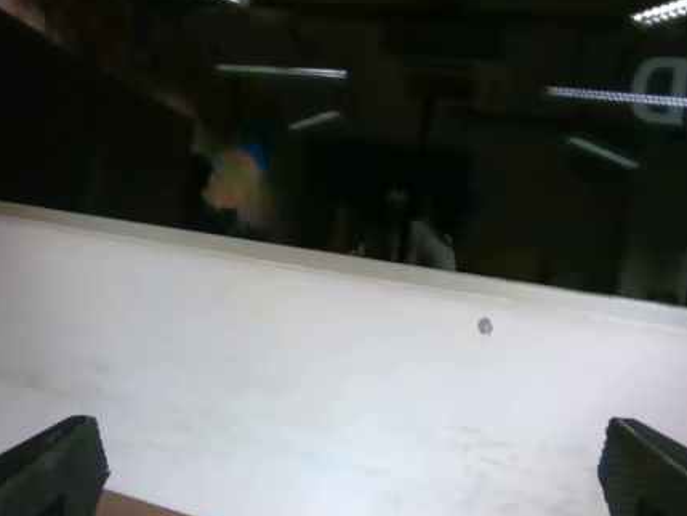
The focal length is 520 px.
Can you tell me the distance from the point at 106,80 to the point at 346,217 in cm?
45.6

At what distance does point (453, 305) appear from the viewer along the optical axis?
2.122ft

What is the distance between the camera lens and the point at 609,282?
63.2 cm

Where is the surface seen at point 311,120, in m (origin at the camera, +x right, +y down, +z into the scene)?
(-0.045, -0.195, 0.739)

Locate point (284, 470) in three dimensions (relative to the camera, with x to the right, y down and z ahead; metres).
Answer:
(-0.077, 0.278, 0.684)

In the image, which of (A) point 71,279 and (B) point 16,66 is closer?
(A) point 71,279

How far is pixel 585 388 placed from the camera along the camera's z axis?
0.605m

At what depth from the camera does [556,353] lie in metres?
0.615

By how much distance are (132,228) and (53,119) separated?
0.832 ft

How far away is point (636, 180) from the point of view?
0.635 metres

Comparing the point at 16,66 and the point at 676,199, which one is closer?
the point at 676,199

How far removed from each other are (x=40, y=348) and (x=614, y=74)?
0.888 m

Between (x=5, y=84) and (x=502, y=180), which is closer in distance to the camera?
(x=502, y=180)

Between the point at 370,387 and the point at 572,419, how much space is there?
0.242 m

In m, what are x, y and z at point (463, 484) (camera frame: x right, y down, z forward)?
(0.146, 0.275, 0.631)

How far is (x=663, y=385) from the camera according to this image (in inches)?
23.06

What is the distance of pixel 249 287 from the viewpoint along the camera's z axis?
0.712 m

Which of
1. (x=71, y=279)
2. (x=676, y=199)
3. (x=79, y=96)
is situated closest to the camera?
(x=676, y=199)

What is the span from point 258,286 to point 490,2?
49.5 cm

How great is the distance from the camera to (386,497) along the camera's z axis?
651mm

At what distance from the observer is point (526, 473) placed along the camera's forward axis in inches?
24.22

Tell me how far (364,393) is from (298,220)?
25.1 cm

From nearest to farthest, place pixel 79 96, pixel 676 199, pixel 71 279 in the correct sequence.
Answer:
pixel 676 199 → pixel 71 279 → pixel 79 96
